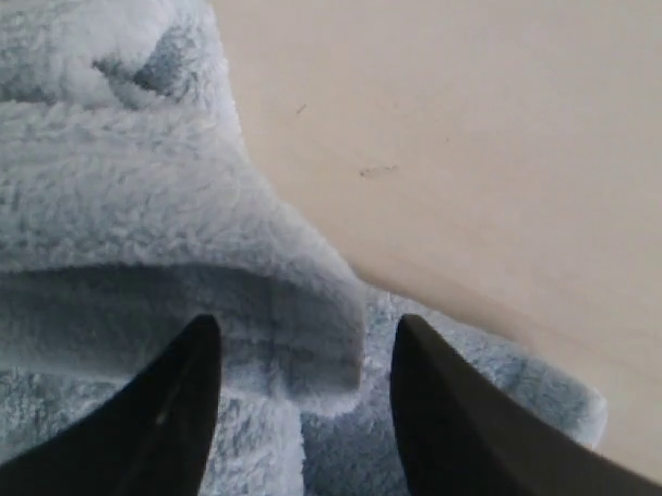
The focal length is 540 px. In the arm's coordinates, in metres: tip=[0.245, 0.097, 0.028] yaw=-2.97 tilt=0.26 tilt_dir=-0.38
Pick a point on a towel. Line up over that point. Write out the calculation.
Towel: at (107, 191)
Going straight down, the gripper lands at: (312, 347)
Offset right in the picture ≈ -0.033 m
Offset up in the picture ≈ 0.039 m
Picture right, in the arm's axes = (cos(yaw), sin(yaw)) = (cos(-2.97), sin(-2.97)) = (-0.985, -0.171)
Picture up, in the arm's axes = (-sin(yaw), cos(yaw)) = (0.171, -0.985)
Move = offset right · picture right + offset up · picture up = -0.033 · (-0.985, -0.171) + 0.039 · (0.171, -0.985) = (0.039, -0.033) m
New position = tip + move = (0.245, 0.097) + (0.039, -0.033) = (0.284, 0.064) m
Distance to move = √(0.039² + (-0.033)²) = 0.051 m
Lined up to begin with (within 0.02 m)? 0.051 ≥ 0.02, so no
